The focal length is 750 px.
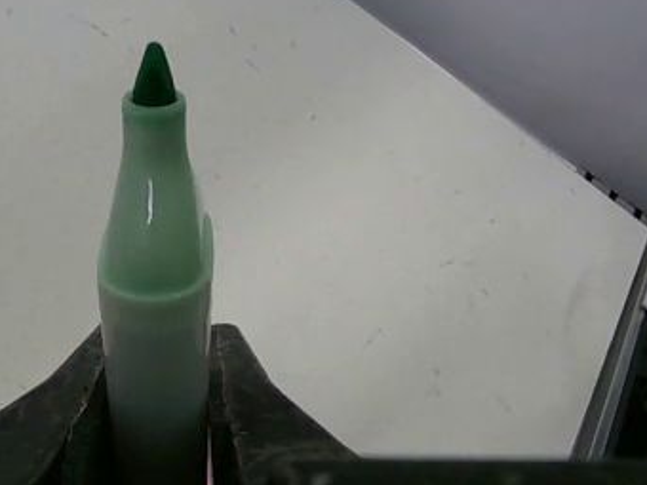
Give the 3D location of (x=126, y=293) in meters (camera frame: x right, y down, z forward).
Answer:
(-0.023, 0.006, 0.086)

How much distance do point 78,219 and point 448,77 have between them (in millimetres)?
438

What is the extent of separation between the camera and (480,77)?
32.40 inches

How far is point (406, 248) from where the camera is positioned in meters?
0.589

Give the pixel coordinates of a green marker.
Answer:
(155, 288)

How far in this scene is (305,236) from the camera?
54.6cm

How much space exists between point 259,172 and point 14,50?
201 mm

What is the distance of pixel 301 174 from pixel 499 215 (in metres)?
0.187

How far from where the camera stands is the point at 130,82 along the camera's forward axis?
555 millimetres

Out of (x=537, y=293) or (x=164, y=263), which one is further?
(x=537, y=293)

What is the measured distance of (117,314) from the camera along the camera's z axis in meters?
0.088

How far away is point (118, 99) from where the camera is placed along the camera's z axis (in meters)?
0.539

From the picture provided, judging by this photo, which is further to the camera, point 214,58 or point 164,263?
point 214,58

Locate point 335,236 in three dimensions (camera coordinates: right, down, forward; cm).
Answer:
(0.7, -0.4, 56.0)

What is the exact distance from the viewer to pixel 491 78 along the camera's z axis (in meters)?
0.820

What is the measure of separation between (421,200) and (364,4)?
11.92 inches

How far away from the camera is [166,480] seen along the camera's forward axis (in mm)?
105

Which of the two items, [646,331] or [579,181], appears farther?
[579,181]
